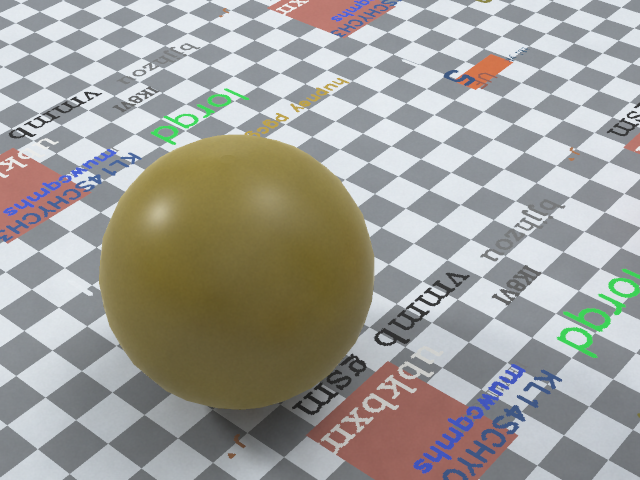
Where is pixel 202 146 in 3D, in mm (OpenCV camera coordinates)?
(-30, -24, 281)

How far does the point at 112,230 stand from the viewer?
28.0 cm

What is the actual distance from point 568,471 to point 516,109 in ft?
0.57

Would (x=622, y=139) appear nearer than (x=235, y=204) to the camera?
No

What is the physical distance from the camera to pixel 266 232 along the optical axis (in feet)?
0.86

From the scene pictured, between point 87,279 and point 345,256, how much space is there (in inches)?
4.37

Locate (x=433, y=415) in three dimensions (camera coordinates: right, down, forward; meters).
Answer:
(0.031, 0.048, 0.304)

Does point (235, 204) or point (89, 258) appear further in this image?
point (89, 258)

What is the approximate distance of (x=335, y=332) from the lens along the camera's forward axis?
27.6cm

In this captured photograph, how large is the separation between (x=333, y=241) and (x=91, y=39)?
9.40 inches

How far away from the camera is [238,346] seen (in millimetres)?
265

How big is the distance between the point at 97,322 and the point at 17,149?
0.337 feet

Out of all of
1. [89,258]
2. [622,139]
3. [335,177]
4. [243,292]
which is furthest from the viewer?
[622,139]

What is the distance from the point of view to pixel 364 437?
299mm

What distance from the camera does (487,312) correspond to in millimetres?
335

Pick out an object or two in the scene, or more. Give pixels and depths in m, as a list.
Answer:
- ball [236, 272]: 0.261 m

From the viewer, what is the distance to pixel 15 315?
33.9 centimetres

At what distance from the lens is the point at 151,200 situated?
0.893 feet
